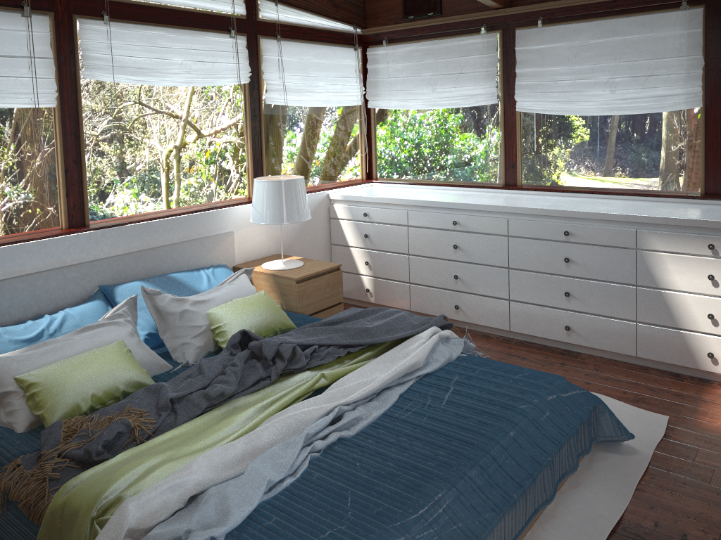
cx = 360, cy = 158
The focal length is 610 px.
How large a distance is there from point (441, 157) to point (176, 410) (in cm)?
320

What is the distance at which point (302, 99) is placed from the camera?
4808 millimetres

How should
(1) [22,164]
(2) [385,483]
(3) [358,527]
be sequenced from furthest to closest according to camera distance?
(1) [22,164] → (2) [385,483] → (3) [358,527]

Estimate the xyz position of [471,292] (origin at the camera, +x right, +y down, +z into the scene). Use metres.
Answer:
(0.75, 0.91, 4.16)

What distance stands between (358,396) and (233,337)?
69 centimetres

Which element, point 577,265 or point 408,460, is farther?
point 577,265

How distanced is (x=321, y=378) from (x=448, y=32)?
10.3 feet

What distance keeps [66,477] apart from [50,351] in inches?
29.3

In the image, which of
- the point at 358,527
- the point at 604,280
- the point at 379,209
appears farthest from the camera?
the point at 379,209

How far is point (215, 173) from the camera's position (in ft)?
13.8

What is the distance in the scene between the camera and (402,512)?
6.01ft

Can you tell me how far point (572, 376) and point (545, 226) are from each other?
0.88 meters

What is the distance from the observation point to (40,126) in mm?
3204

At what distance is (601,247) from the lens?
11.8 ft

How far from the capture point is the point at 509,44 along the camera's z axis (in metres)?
4.62

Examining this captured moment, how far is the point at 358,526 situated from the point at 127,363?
136 cm

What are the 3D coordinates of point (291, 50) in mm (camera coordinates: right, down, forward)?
(-533, -834, 4721)

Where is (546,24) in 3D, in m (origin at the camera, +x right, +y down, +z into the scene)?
(1.34, -0.97, 4.42)

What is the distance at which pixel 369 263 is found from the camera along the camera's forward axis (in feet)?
15.4

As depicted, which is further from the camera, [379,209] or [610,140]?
[379,209]

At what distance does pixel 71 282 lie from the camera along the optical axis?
3258 millimetres

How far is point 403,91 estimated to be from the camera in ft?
16.8

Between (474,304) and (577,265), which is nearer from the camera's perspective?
(577,265)
